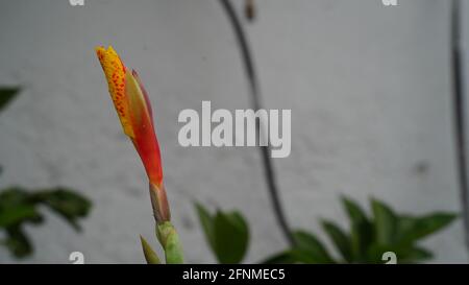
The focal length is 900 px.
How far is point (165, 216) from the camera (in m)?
0.51
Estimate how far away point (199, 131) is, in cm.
73.7
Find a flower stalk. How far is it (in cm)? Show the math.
Location: (144, 146)
Endpoints: (110, 48), (173, 261)
Apparent size = sqrt((173 - 110)^2 + (261 - 48)^2) = 222 px
Real size ≈ 12.2 cm
Distance = focal length * real size / apparent size = 900 * 12.2 / 222 = 49.5 cm
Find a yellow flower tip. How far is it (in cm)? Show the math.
Location: (116, 85)
Endpoints: (103, 47), (130, 137)
Apparent size = sqrt((130 - 103)^2 + (137 - 47)^2) = 94 px
Real size ≈ 5.2 cm
Distance = focal length * real size / apparent size = 900 * 5.2 / 94 = 49.8 cm
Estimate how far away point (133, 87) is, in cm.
49.1
